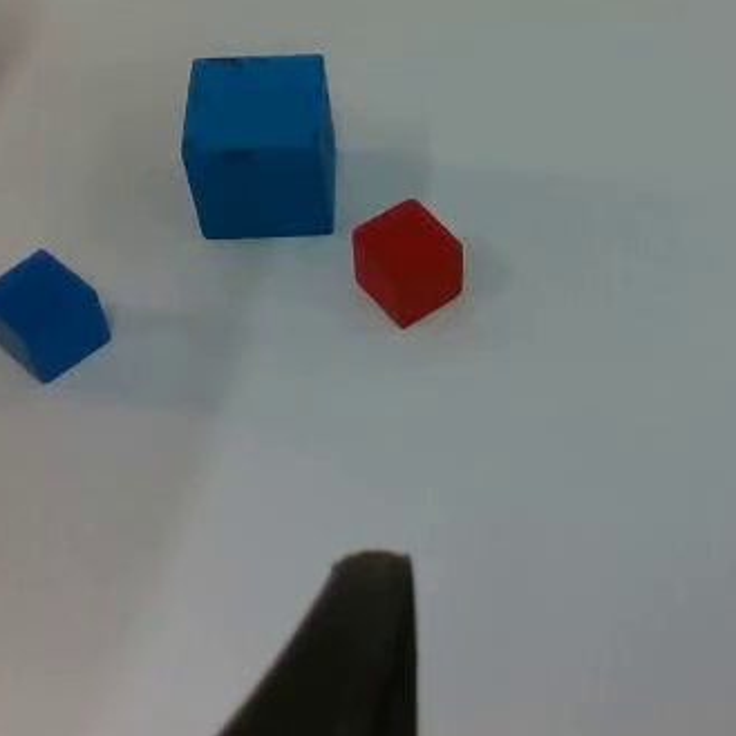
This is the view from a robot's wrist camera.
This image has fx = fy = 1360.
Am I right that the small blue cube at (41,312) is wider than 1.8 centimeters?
Yes
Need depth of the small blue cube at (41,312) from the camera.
462 millimeters
